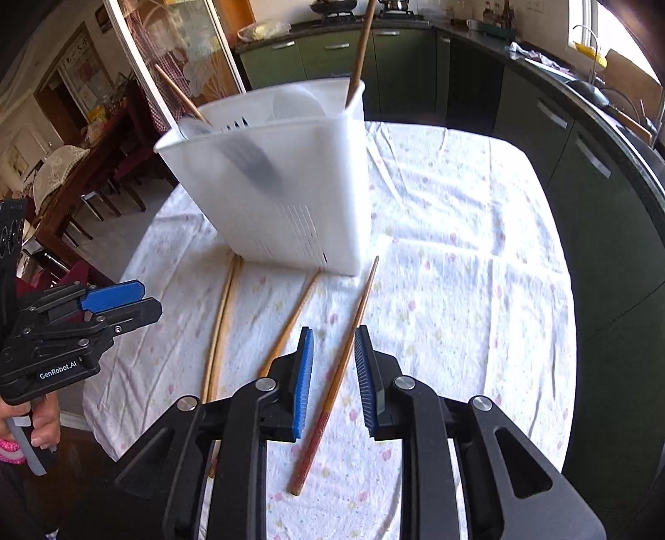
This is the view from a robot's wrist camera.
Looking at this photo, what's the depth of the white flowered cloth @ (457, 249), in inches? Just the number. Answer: 9.1
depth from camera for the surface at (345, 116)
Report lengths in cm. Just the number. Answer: 10.5
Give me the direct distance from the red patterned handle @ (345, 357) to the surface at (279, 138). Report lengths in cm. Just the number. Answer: 16.8
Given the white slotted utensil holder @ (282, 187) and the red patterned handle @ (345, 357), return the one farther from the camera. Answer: red patterned handle
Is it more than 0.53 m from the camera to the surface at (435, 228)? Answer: No
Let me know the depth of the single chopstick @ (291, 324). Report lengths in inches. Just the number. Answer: 8.8
